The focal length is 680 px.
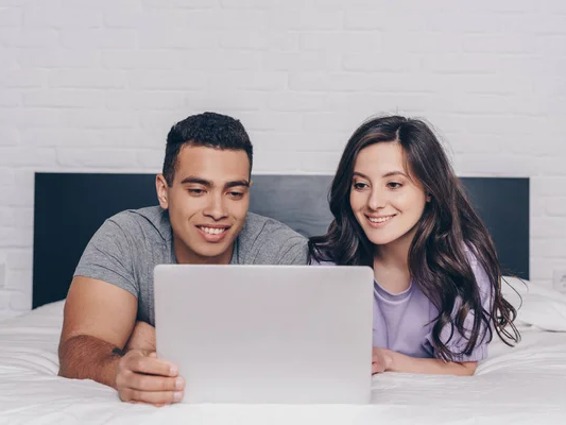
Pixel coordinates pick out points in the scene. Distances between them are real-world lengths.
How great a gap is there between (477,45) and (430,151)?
1.15 metres

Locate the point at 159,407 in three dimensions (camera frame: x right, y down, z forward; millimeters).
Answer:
(-183, 289, 1013)

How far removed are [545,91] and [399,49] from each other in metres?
0.58

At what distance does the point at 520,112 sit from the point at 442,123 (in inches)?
12.0

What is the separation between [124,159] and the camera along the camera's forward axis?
257cm

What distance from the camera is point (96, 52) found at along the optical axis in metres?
2.56

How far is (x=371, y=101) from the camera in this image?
2.57m

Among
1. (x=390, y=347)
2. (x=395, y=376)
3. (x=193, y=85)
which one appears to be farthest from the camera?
(x=193, y=85)

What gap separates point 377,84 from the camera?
2570 millimetres

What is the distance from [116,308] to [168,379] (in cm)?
52

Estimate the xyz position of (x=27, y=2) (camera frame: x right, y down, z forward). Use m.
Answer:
(-0.96, -0.79, 2.57)

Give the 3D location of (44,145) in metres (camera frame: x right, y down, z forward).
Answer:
(-0.90, -0.25, 2.58)

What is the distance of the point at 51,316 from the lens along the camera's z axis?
2037mm

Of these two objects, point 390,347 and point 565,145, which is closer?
point 390,347

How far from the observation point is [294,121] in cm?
257

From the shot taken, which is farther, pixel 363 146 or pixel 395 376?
pixel 363 146

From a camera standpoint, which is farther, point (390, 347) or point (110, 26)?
point (110, 26)

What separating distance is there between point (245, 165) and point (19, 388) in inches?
29.1

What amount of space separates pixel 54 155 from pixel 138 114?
35cm

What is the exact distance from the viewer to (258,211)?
249cm

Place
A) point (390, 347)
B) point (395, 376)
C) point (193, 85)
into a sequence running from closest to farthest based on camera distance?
point (395, 376) < point (390, 347) < point (193, 85)

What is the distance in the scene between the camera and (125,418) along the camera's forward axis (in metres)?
0.97

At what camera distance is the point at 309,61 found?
101 inches
